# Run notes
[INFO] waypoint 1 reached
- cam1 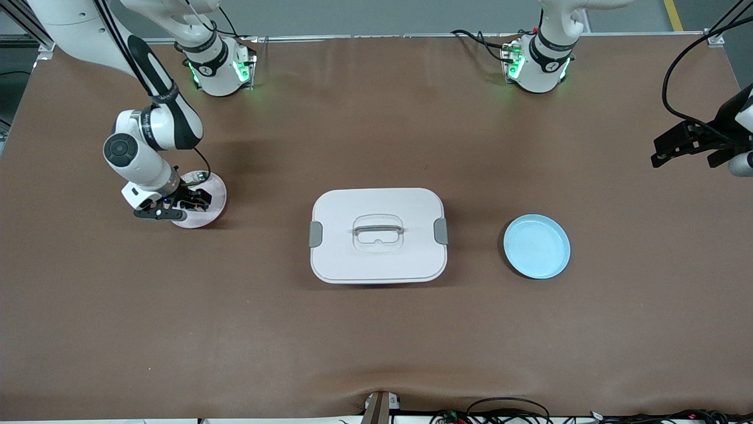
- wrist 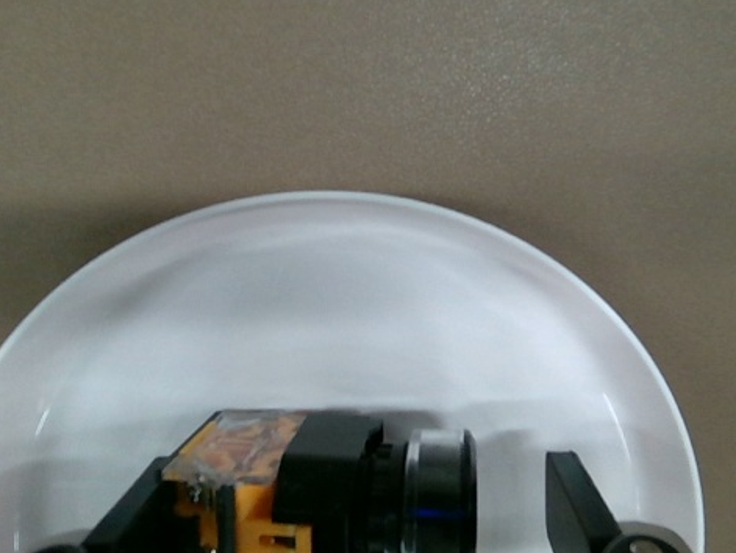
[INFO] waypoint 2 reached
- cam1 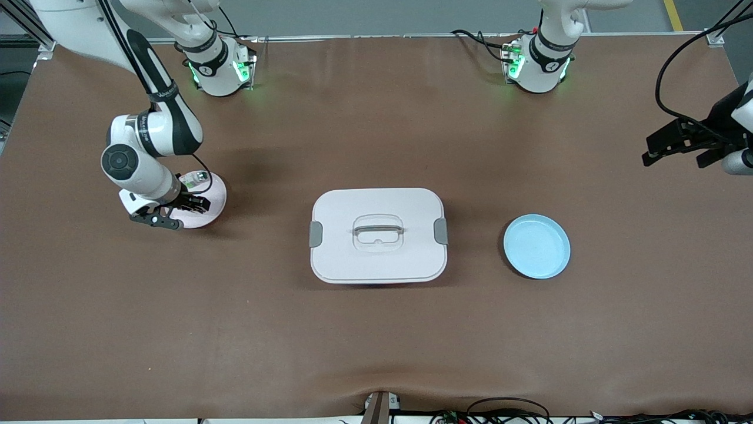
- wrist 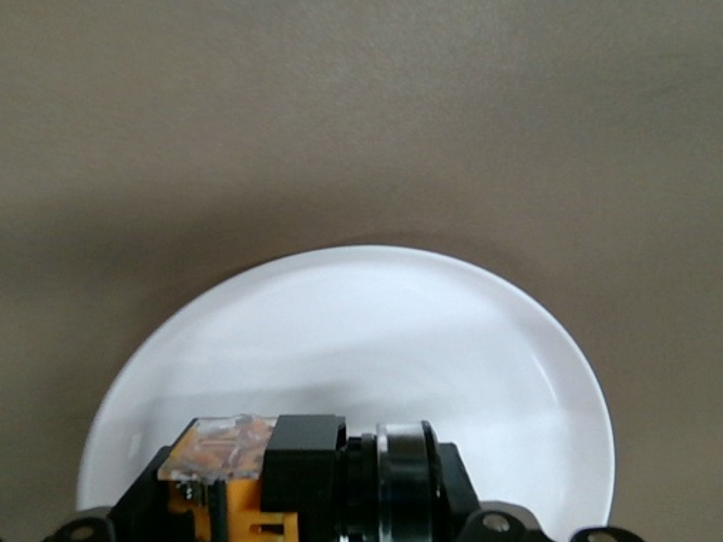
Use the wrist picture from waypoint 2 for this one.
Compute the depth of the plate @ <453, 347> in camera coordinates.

around 19.8 cm

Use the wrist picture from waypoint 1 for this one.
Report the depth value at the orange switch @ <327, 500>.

around 12.9 cm

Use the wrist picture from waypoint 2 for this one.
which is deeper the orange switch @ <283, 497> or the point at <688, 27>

the point at <688, 27>

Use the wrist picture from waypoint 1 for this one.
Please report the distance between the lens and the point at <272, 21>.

around 14.4 cm

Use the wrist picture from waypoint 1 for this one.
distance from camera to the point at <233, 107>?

around 14.8 cm

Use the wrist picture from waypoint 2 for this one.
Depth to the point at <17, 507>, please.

around 19.3 cm

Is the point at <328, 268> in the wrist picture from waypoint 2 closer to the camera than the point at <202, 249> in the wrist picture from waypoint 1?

no

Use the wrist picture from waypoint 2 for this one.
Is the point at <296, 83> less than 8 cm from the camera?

no

